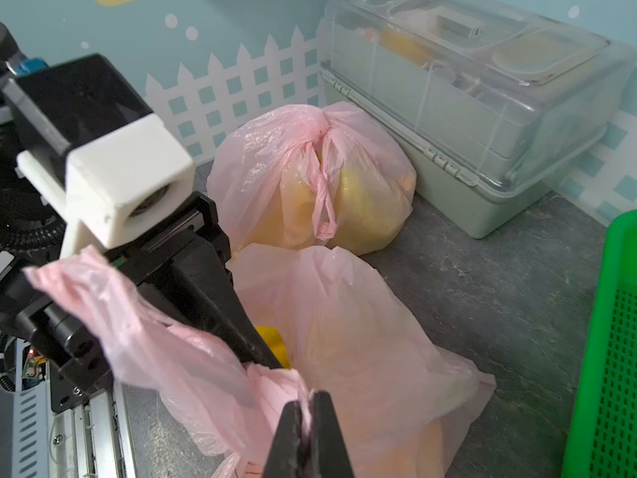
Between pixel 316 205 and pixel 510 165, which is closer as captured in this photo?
pixel 316 205

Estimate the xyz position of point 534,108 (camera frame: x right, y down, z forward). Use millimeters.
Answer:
(230, -130, 366)

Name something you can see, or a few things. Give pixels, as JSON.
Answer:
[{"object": "banana", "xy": [273, 340]}]

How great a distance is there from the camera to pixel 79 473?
0.357 metres

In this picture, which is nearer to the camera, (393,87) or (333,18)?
(393,87)

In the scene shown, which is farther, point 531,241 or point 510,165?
point 531,241

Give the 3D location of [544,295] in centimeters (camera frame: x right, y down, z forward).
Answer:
(30.5, 7.2, 46.6)

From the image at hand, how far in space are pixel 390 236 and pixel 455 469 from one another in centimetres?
26.3

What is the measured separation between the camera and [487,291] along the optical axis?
47.3cm

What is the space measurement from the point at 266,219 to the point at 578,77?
0.386 meters

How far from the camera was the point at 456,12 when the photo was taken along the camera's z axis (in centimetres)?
50.1

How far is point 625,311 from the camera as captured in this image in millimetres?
444

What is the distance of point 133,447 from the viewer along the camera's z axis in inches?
14.57

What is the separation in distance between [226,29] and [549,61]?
50.9 cm

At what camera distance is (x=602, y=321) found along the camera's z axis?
1.121 feet

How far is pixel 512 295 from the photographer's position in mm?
468

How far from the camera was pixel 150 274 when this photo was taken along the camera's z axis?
0.157 meters

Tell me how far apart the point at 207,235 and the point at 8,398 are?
43.7 centimetres
